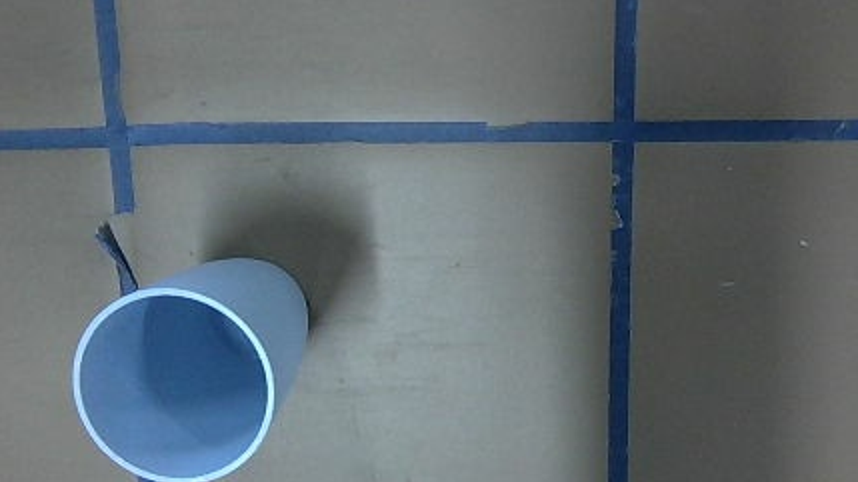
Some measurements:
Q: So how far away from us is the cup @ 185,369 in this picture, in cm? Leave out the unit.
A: 43
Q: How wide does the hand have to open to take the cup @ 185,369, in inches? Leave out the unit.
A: 4
